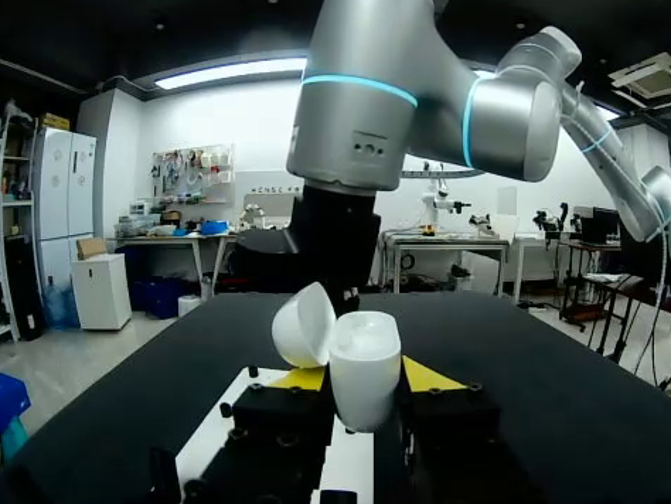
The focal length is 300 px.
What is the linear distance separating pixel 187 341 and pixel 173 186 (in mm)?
3307

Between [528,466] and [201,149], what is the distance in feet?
11.849

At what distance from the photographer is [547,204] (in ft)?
9.557

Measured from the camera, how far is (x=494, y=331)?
44.6 centimetres

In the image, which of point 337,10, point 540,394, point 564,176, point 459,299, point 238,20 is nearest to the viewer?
point 337,10

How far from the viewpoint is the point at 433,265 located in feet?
10.276

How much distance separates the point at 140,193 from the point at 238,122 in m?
1.549

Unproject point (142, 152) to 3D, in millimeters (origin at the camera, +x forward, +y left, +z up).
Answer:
(3107, 2526, 1245)

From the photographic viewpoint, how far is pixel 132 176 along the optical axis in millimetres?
3060

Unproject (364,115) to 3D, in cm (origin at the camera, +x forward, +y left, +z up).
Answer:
(19.0, -1.8, 9.4)

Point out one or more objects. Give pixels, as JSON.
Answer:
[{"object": "case", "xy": [364, 371]}]

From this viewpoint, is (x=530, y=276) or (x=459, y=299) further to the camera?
(x=530, y=276)

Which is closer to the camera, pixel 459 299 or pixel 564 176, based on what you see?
pixel 459 299

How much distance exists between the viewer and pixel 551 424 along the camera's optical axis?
200 mm

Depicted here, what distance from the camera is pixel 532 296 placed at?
301.7 cm

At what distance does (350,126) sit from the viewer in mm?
193

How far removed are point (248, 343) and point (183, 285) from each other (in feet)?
8.576

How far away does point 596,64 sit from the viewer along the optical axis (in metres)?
2.112
